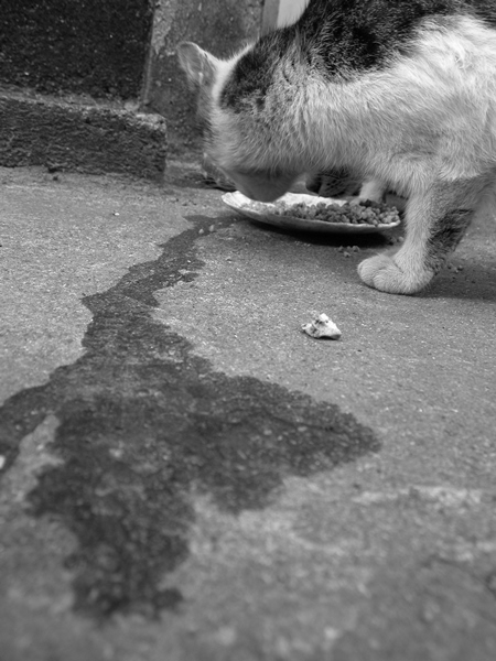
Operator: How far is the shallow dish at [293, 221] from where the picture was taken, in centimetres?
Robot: Approx. 88.2 cm
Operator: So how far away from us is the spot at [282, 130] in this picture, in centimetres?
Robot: Approx. 79.5 cm
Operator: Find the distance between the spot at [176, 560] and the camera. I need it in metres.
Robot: Approx. 0.477 m
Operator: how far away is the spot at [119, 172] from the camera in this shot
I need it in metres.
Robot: Approx. 0.998 m
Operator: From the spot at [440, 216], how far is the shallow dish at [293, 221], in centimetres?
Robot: Approx. 16.1 cm
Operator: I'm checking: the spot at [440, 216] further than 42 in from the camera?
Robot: Nope
